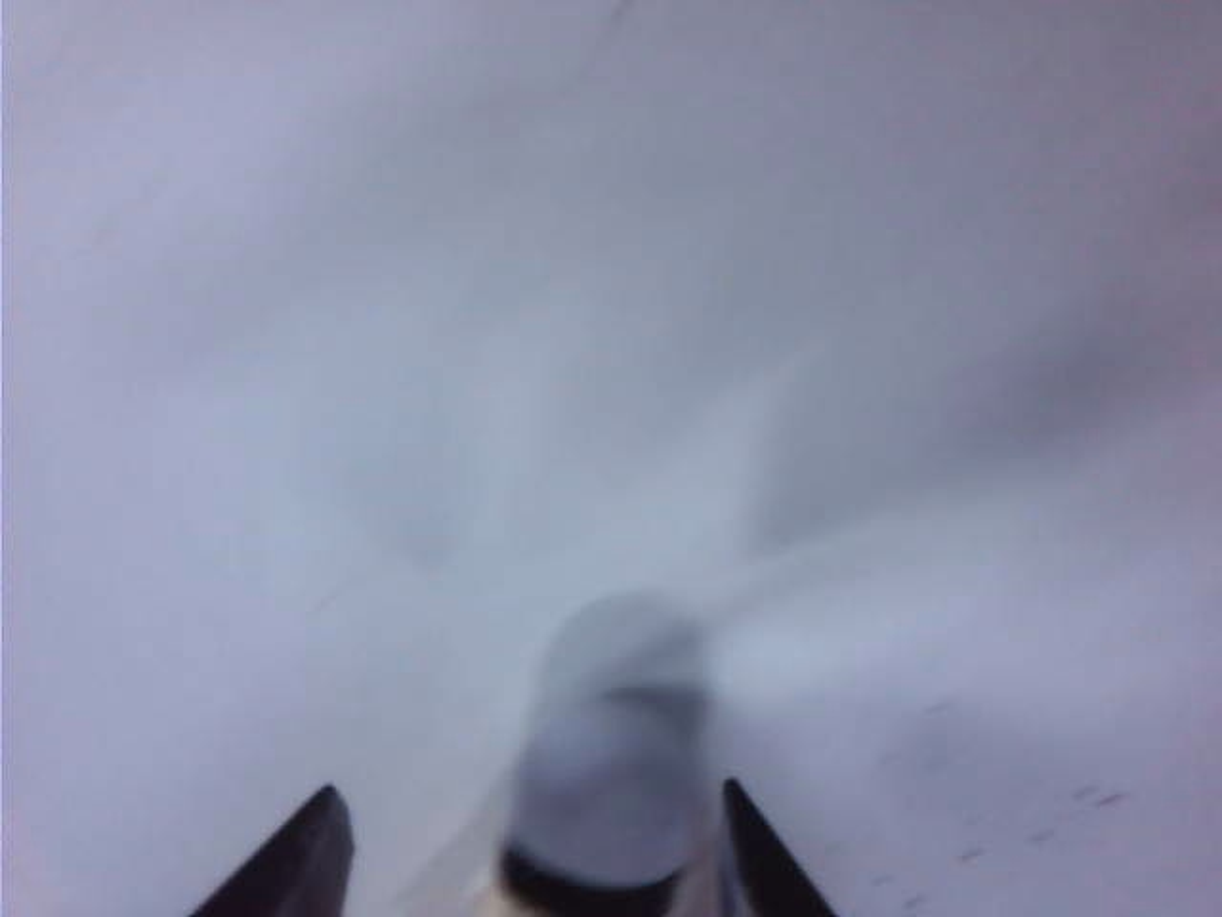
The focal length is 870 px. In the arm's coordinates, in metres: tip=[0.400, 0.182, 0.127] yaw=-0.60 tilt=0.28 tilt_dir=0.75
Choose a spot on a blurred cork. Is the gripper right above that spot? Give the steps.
Blurred cork: at (608, 767)
Where the gripper would land: (552, 622)
Offset right in the image: about 0.009 m
Offset up in the image: about -0.026 m
Image right, in the arm's axes = (cos(yaw), sin(yaw)) = (cos(-0.60), sin(-0.60)) = (0.825, -0.565)
Image up, in the arm's axes = (-sin(yaw), cos(yaw)) = (0.565, 0.825)
Move = offset right * image right + offset up * image up = 0.009 * (0.825, -0.565) + (-0.026) * (0.565, 0.825) = (-0.007, -0.027) m
Goal = tip + move = (0.400, 0.182) + (-0.007, -0.027) = (0.393, 0.155) m
Length of the move = sqrt((-0.007)^2 + (-0.027)^2) = 0.028 m
Lined up (within 0.02 m)? 0.028 >= 0.02, so no
